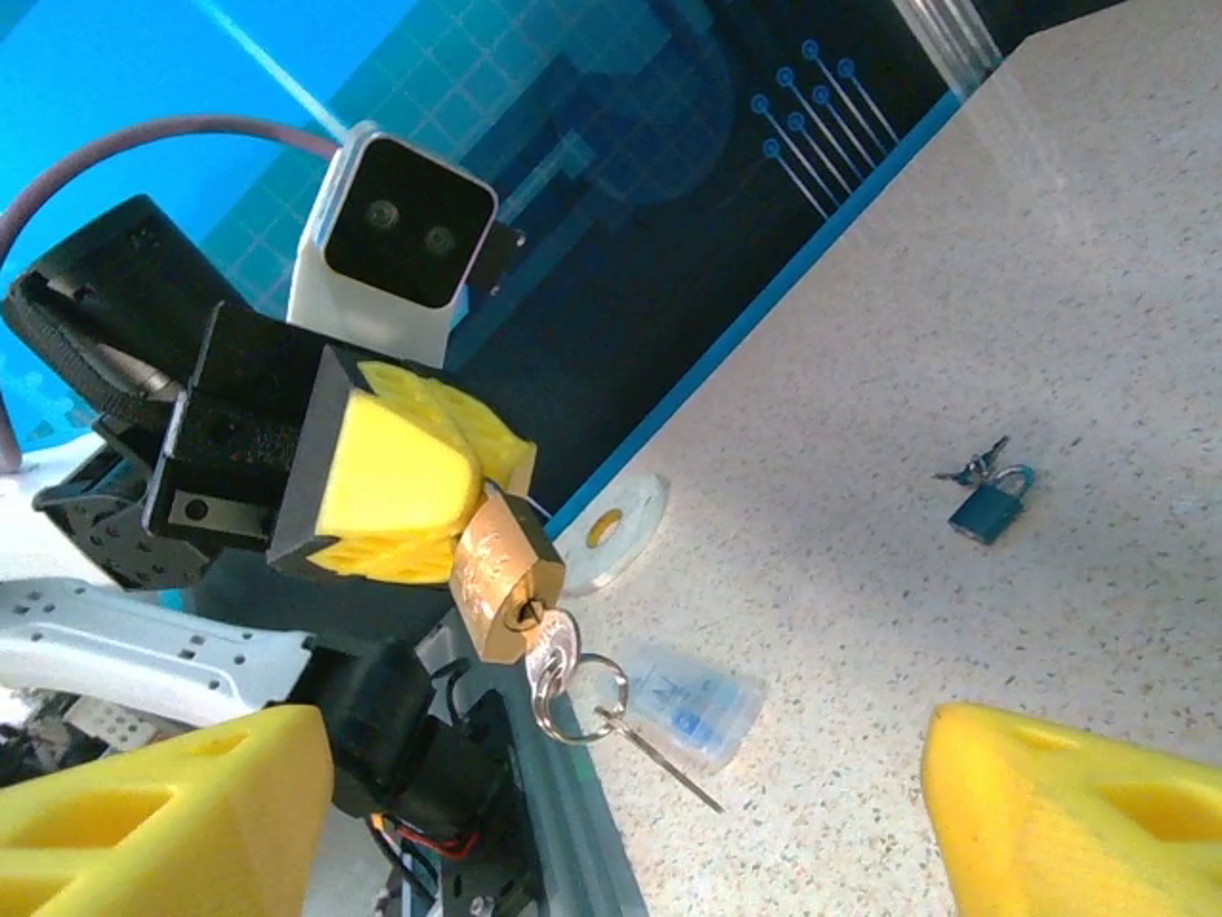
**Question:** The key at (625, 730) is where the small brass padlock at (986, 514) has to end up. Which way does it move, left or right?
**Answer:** left

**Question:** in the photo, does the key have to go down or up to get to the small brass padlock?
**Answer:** up

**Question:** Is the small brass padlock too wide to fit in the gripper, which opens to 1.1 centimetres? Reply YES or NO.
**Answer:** YES

